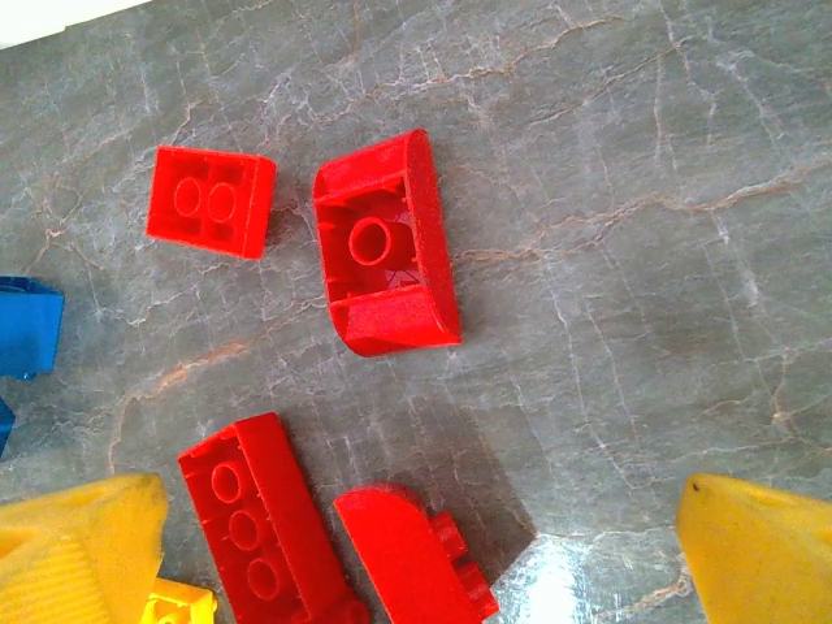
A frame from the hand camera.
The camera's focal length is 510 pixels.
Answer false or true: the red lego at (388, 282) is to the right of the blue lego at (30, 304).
true

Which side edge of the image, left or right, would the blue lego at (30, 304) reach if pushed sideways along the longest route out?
right

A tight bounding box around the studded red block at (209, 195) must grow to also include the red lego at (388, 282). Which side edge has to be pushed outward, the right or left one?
right

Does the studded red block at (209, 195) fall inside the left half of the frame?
yes

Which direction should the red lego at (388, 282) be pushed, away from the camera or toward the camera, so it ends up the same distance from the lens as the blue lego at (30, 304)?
away from the camera

